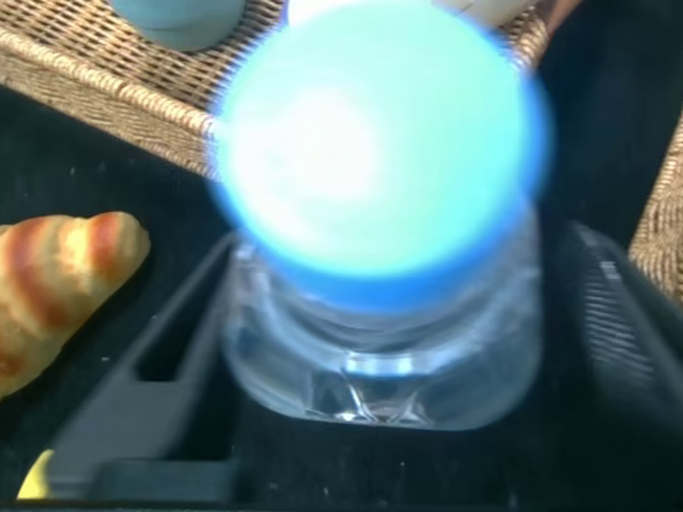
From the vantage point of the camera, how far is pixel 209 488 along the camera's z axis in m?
0.07

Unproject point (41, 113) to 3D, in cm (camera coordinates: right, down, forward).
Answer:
(-17.0, -8.2, 27.8)

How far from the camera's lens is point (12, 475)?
214mm

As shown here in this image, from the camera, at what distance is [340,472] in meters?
0.19

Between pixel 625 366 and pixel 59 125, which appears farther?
pixel 59 125

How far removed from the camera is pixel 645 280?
0.09m

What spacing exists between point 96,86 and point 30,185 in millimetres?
103

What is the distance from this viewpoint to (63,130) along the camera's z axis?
0.27 m

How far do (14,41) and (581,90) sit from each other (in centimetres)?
26.2

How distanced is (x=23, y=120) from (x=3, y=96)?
0.02 meters

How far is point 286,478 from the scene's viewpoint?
0.641 feet

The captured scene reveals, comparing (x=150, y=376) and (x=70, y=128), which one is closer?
(x=150, y=376)

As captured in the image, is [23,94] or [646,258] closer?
[646,258]

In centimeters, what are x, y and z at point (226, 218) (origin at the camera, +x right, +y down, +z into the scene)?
(-5.7, -1.9, 23.8)

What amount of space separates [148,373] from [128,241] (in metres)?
0.16

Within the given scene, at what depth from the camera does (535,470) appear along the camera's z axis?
0.18m

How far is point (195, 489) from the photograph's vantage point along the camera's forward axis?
65 mm
